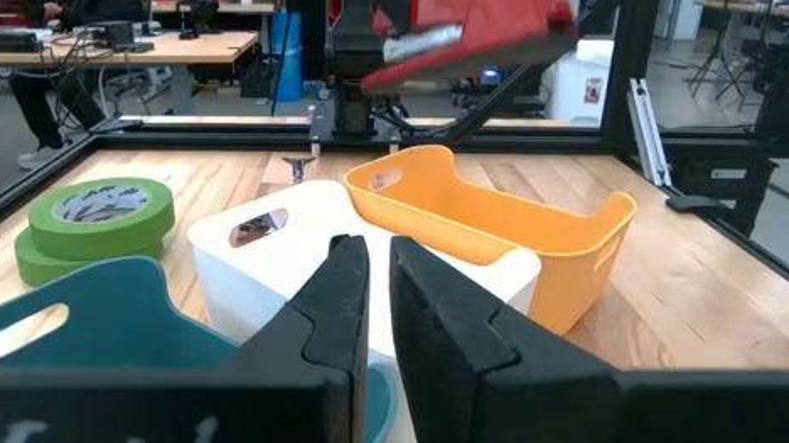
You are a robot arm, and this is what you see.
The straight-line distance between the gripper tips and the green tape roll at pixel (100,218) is 400 mm.
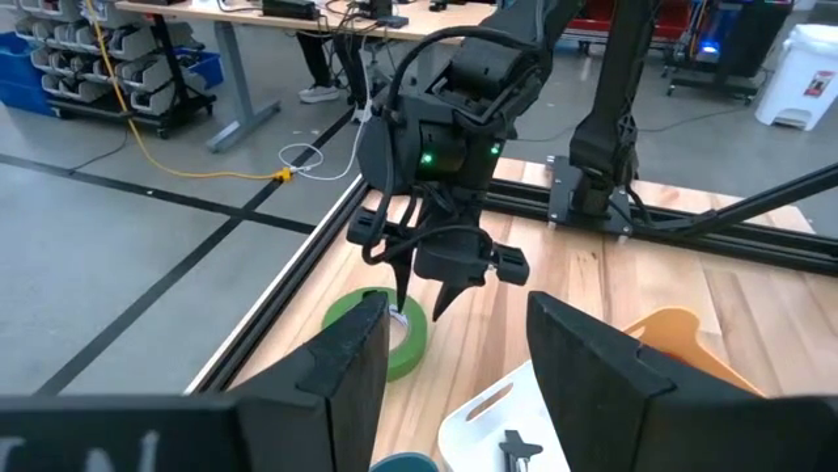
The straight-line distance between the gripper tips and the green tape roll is 361 mm.
